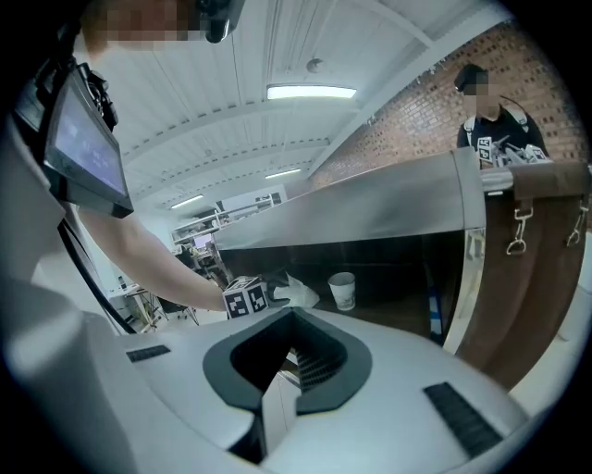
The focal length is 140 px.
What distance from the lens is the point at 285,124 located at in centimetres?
223.5

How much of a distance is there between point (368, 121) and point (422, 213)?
9.416 feet

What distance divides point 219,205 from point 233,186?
0.726 metres

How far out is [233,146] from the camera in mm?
2495

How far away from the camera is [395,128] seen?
1.479 meters

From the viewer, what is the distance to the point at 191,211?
3837mm

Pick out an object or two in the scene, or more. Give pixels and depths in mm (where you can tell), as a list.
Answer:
- person (499, 130)
- cup (342, 290): 322 mm

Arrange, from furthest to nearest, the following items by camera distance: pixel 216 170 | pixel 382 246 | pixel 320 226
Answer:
pixel 216 170
pixel 382 246
pixel 320 226

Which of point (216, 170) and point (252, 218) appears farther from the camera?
point (216, 170)

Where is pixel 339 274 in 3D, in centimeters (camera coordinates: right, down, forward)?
(12.4, 10.8, 37.1)

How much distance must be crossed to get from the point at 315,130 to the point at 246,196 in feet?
8.884

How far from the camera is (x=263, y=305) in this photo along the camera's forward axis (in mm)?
287

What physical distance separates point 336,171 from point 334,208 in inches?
140.59

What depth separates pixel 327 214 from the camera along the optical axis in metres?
0.180

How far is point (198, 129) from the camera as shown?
147.8cm

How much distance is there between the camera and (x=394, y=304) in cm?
29.3

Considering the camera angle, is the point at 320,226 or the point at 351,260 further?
the point at 351,260

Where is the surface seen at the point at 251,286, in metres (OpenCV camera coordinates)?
(-0.091, 0.105, 0.271)
